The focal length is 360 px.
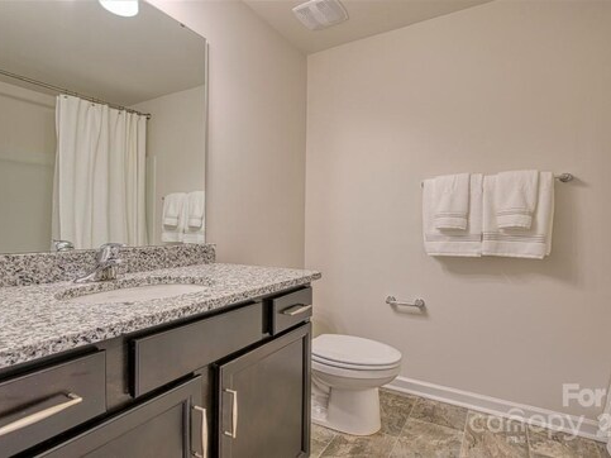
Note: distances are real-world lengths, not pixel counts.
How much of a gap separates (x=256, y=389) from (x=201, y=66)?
4.67 feet

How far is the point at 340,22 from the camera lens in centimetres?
210

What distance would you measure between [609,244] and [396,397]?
4.41ft

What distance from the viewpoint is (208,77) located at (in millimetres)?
1703

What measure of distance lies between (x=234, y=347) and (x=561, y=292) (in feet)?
5.54

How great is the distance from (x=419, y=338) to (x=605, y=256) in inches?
39.1

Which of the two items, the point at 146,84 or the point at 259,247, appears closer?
the point at 146,84

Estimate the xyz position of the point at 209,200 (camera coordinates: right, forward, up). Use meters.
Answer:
(-0.48, 1.74, 0.14)

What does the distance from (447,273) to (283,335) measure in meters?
1.25

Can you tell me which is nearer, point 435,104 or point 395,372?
point 395,372

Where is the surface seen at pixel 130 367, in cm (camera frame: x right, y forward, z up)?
(-36, 71, -28)

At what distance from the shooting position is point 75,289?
1002 mm

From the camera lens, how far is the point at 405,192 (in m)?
2.20

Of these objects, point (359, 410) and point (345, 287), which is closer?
point (359, 410)

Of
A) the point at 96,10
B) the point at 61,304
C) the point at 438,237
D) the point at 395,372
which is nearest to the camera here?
the point at 61,304

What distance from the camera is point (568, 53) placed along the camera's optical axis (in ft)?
5.98

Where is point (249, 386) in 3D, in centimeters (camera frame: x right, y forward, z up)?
(-17, 106, -47)

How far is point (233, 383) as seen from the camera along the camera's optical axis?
0.99m

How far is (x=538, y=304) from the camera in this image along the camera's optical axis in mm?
1890

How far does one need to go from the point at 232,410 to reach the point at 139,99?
4.01ft

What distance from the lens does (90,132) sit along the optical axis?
125 centimetres

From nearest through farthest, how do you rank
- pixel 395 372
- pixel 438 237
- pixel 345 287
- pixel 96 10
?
pixel 96 10 < pixel 395 372 < pixel 438 237 < pixel 345 287

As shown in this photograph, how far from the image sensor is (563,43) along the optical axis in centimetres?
183
